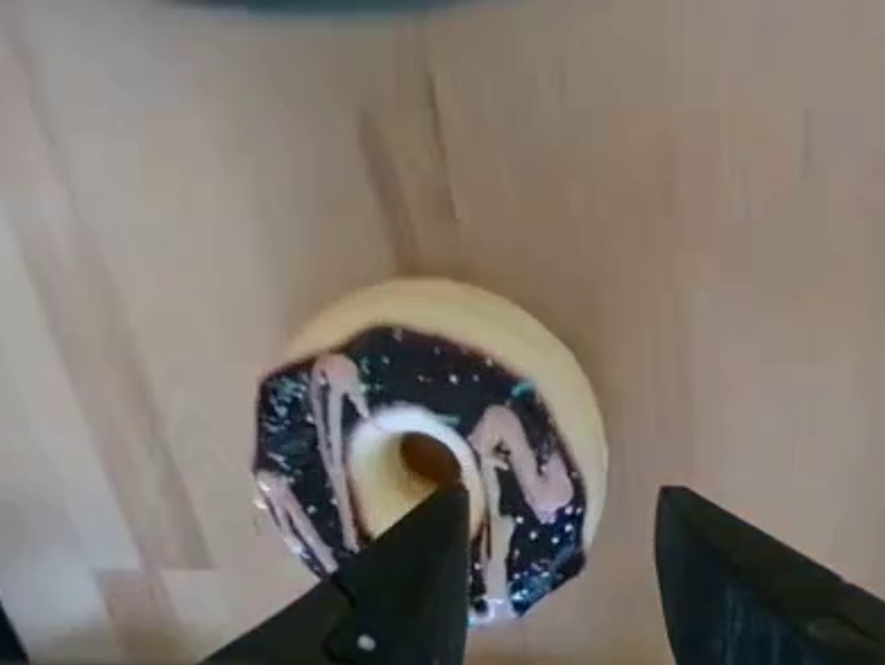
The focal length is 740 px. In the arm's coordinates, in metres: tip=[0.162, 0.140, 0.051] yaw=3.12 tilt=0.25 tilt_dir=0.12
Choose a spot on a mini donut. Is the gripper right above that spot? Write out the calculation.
Mini donut: pixel (427, 393)
Going straight down, the gripper lands at: (620, 383)
Error right in the picture ≈ -0.034 m
Error up in the picture ≈ 0.007 m
Picture right, in the arm's axes = (cos(yaw), sin(yaw)) = (cos(3.12), sin(3.12)) = (-1.000, 0.022)
Picture up, in the arm's axes = (-sin(yaw), cos(yaw)) = (-0.022, -1.000)
Move = error right × picture right + error up × picture up = -0.034 × (-1.000, 0.022) + 0.007 × (-0.022, -1.000) = (0.034, -0.008) m
New position = tip + move = (0.162, 0.140) + (0.034, -0.008) = (0.196, 0.132) m
Length of the move = √(0.034² + (-0.008)²) = 0.035 m
Lined up (within 0.02 m)? 0.035 ≥ 0.02, so no
